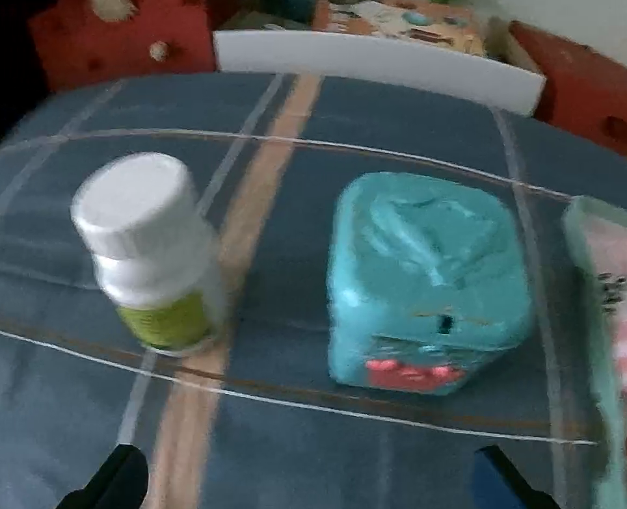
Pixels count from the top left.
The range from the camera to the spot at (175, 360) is 8.1in.
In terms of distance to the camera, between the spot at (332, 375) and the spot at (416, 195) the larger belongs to the spot at (332, 375).
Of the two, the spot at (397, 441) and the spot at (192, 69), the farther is the spot at (192, 69).
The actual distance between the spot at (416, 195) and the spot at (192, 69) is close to 17.4in.
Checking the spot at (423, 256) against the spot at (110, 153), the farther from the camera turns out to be the spot at (110, 153).
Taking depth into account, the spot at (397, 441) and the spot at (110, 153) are 12.7in apart.
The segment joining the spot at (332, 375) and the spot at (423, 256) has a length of 3.5in.
